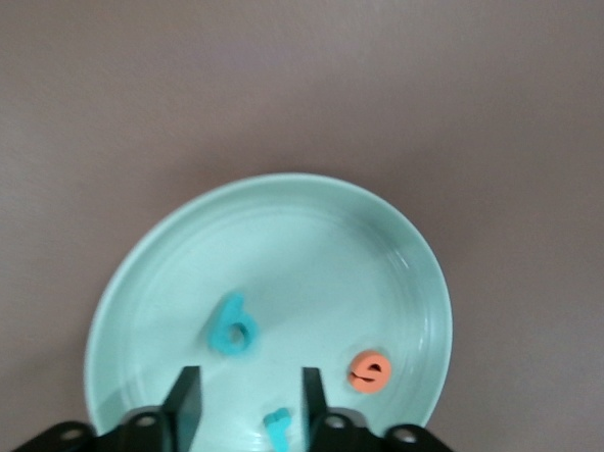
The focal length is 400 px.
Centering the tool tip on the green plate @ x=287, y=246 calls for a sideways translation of 1.6 cm to the right.
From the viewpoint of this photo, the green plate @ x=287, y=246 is 21.9 cm away.
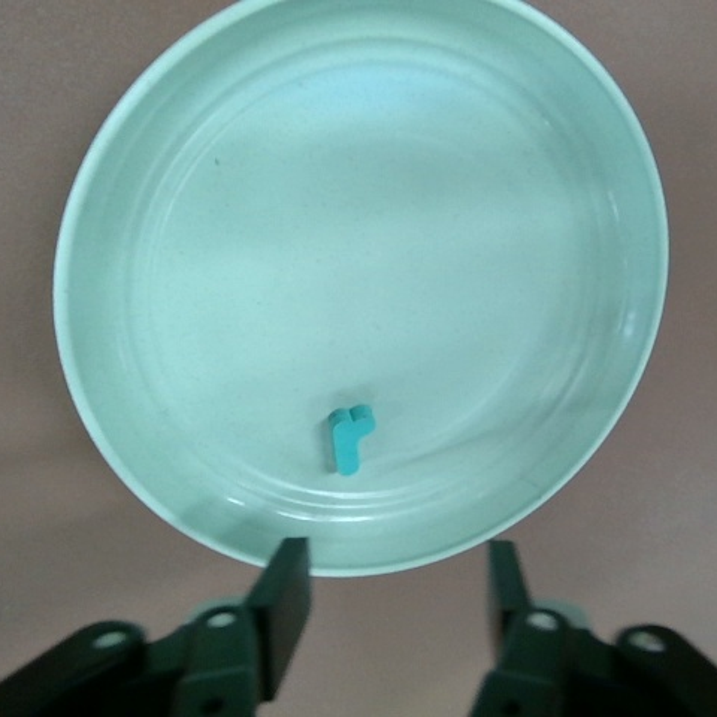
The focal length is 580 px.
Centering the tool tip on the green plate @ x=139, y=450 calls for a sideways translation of 8.3 cm to the left.
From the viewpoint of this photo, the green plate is 18.1 cm away.
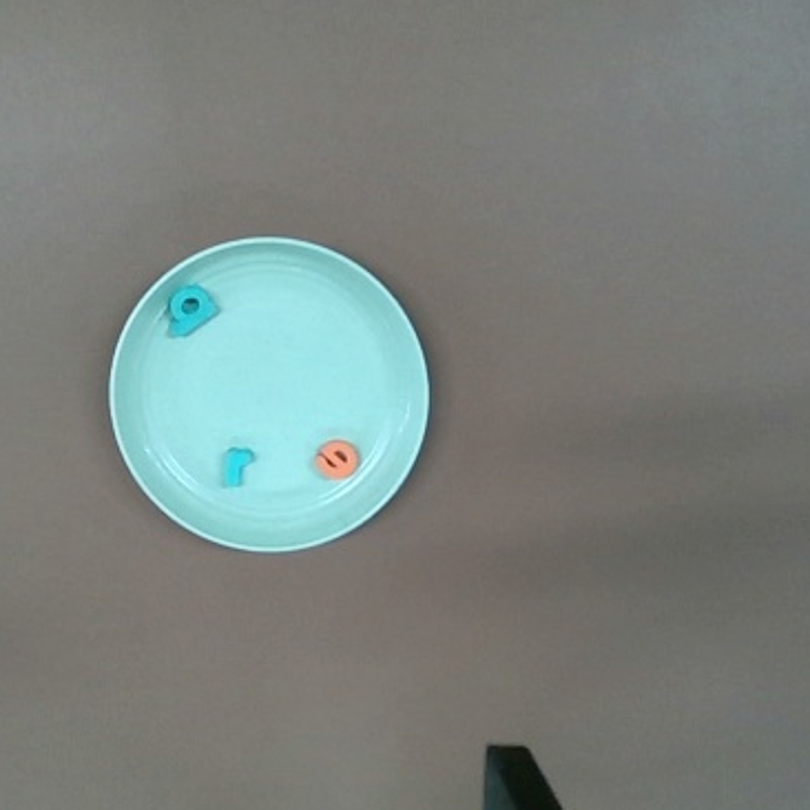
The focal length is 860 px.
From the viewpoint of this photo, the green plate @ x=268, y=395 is 55.4 cm away.
